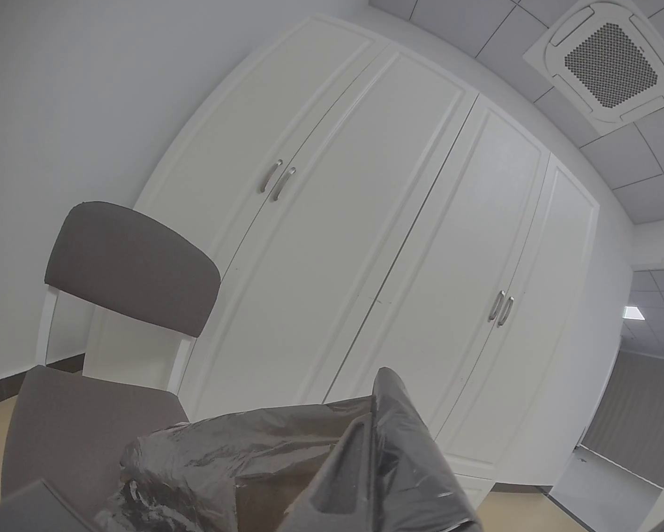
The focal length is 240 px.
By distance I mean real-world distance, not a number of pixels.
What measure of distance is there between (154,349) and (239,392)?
0.293 meters

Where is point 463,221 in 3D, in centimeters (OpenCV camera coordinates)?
(40.3, -14.7, 68.7)

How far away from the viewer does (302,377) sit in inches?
24.97

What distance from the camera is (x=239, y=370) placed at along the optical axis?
2.076 ft

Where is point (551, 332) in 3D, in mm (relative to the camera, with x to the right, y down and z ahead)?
(821, 236, 662)

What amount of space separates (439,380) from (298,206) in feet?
2.160

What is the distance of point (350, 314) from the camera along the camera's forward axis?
0.654 meters

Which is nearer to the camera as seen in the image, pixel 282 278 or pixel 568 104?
pixel 282 278

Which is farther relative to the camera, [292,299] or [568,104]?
[568,104]

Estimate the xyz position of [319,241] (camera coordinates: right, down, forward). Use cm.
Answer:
(-3.4, -6.7, 67.0)

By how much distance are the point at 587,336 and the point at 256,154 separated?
2.467m

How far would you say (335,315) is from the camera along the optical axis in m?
0.652

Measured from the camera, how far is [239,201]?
2.214 ft

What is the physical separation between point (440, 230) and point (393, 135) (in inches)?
13.06

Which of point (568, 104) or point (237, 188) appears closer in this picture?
point (237, 188)

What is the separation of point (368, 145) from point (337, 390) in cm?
72.3

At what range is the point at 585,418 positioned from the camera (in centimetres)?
115.9

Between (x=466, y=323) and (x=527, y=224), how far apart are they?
0.441m

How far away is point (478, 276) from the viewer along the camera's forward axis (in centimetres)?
67.3

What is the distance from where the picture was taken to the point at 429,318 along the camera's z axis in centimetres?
65.8

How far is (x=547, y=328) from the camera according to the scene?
2.177 ft
